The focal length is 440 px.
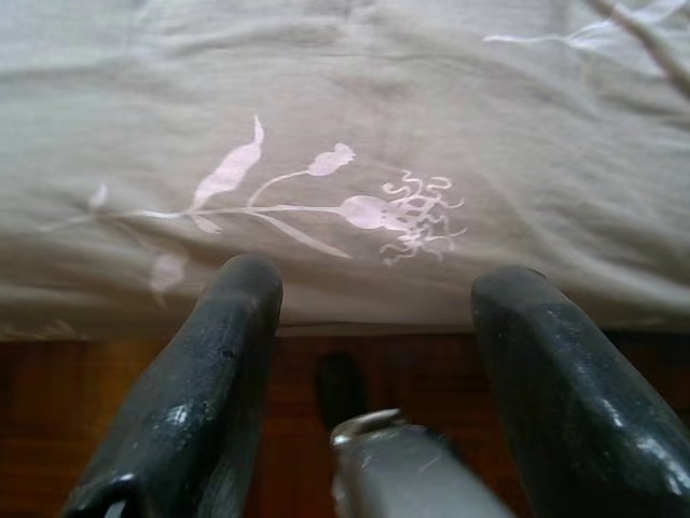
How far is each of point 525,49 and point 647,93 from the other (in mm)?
78

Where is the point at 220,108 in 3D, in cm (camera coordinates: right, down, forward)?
(-7.7, -9.2, 26.7)

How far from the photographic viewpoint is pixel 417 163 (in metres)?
0.259

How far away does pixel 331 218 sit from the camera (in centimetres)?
25.8

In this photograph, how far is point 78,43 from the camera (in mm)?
275

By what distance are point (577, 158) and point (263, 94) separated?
195 millimetres

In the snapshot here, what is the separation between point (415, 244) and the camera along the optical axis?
258 mm

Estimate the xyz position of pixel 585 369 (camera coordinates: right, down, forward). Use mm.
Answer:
(35, 16, 62)

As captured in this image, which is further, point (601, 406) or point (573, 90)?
point (573, 90)

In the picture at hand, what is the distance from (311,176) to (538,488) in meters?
0.213

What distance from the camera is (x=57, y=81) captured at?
27.2cm

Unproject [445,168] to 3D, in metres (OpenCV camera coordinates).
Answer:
(0.060, -0.053, 0.258)

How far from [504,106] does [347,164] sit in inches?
4.02

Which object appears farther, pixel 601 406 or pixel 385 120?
pixel 385 120

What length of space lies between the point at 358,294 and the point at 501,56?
0.173 metres

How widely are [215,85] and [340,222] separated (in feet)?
0.386

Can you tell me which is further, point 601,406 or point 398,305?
point 398,305

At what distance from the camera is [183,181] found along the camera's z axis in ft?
0.859

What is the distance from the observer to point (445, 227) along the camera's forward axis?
256mm

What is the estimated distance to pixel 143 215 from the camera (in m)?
0.262

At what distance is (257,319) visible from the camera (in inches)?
2.92
